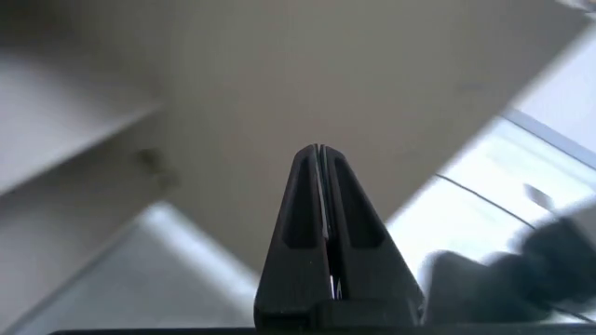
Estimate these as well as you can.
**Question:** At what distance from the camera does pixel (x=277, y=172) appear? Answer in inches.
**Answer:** 20.8 in from the camera.

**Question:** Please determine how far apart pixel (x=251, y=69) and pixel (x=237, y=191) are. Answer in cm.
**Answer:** Roughly 25.3 cm.

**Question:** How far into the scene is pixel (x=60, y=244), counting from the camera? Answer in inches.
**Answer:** It's about 21.7 in away.

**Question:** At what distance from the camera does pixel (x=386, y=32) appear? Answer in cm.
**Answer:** Somewhere near 34.6 cm.

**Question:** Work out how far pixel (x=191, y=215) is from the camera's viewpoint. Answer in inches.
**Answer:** The depth is 26.8 in.

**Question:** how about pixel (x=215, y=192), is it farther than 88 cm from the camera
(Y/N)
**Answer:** N.

